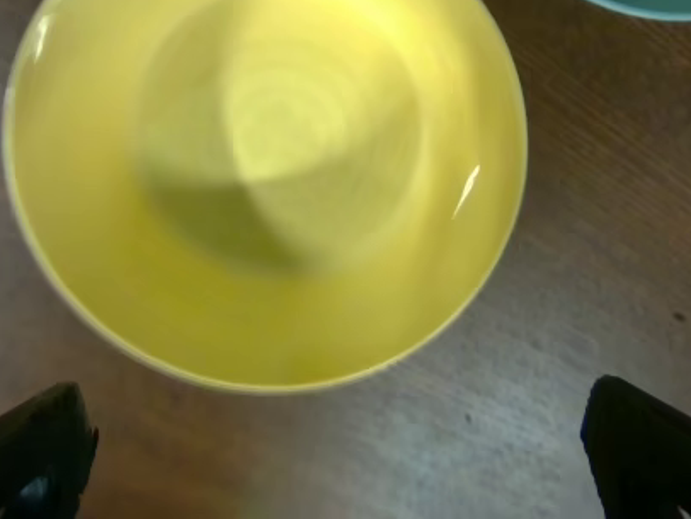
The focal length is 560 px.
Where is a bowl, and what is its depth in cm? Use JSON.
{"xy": [264, 142], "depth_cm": 17.1}
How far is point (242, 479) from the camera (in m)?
0.22
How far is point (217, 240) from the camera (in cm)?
17.9
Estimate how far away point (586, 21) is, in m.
0.17
